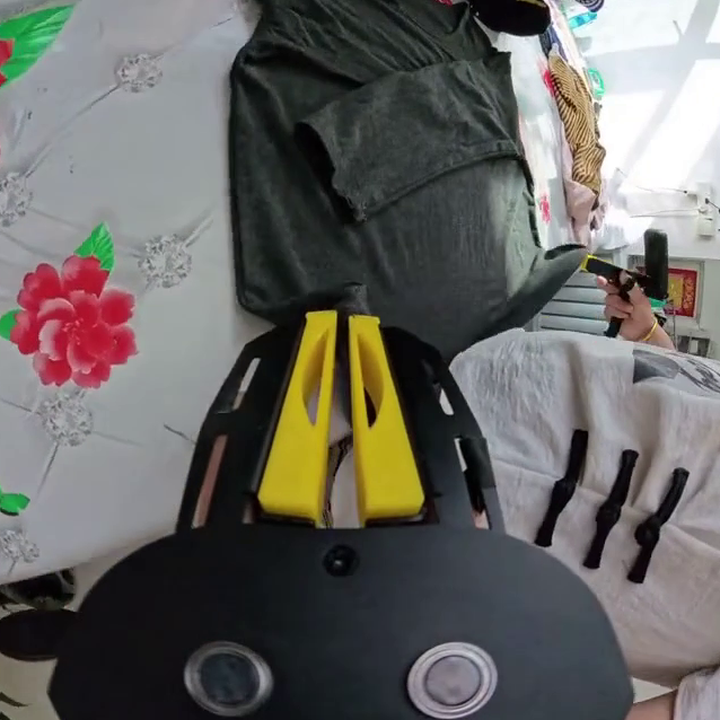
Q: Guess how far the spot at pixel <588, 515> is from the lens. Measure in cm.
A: Maybe 19.1 centimeters.
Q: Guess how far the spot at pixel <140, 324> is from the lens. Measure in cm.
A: Maybe 18.2 centimeters.
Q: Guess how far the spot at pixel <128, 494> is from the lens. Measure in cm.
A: Maybe 18.6 centimeters.
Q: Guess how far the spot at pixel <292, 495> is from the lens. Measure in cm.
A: Maybe 6.6 centimeters.
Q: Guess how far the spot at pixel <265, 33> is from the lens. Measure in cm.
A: Maybe 16.3 centimeters.
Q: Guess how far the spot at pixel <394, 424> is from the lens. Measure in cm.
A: Maybe 8.1 centimeters.
